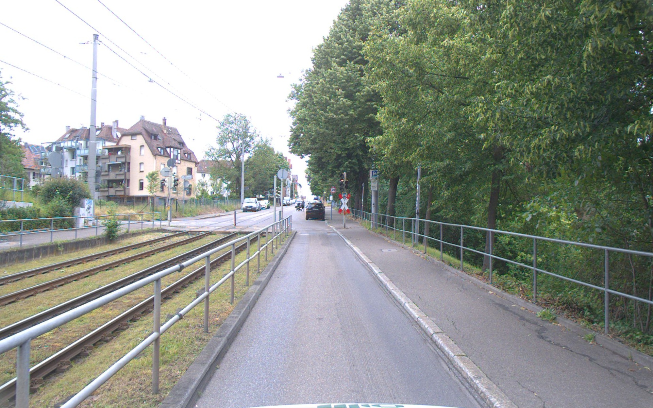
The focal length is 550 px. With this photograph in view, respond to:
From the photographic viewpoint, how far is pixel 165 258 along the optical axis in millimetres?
19732

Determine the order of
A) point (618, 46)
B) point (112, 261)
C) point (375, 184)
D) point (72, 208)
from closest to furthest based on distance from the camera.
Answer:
point (618, 46) → point (112, 261) → point (72, 208) → point (375, 184)

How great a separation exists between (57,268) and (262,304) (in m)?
10.8

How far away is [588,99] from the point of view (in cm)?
536

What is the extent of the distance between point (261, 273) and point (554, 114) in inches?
309

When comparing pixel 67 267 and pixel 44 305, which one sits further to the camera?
pixel 67 267

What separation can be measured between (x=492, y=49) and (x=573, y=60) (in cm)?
156

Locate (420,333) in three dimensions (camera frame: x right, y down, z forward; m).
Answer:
(1.12, 1.59, 6.93)

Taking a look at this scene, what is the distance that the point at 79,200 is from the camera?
28377 millimetres

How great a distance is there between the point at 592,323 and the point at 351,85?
20080mm

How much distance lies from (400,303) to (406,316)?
1.07 metres

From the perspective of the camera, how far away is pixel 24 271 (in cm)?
1600

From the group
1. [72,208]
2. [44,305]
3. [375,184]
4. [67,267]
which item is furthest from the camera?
[375,184]

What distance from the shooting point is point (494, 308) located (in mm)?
8037

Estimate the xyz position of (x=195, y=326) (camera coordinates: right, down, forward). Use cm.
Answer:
(-168, 148, 676)

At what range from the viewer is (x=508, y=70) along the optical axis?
7858 mm

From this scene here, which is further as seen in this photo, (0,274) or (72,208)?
(72,208)

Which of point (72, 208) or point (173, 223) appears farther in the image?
point (173, 223)

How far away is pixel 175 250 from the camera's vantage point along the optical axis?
892 inches

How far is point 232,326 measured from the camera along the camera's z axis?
21.4ft

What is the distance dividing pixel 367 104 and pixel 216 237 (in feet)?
36.9

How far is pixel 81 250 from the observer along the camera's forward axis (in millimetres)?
21604

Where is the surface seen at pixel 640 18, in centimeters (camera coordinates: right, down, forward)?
(232, -130, 413)
